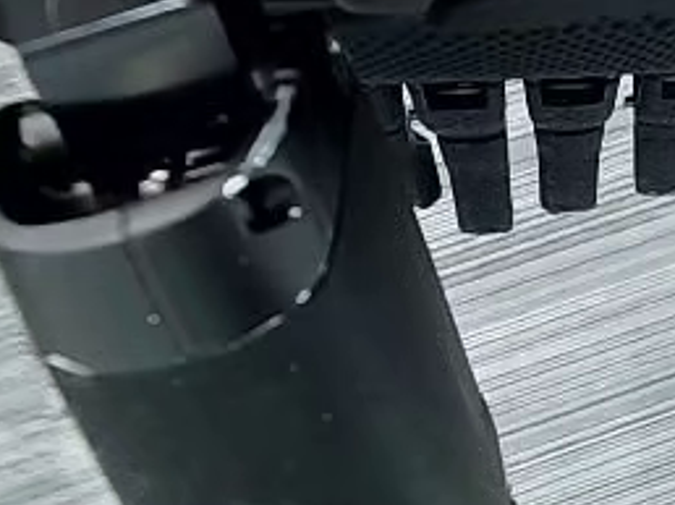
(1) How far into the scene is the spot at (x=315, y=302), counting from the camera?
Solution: 69 mm
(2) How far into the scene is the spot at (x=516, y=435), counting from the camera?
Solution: 575 mm
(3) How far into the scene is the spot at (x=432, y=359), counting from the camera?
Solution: 82 mm
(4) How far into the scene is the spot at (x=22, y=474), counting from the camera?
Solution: 641 mm
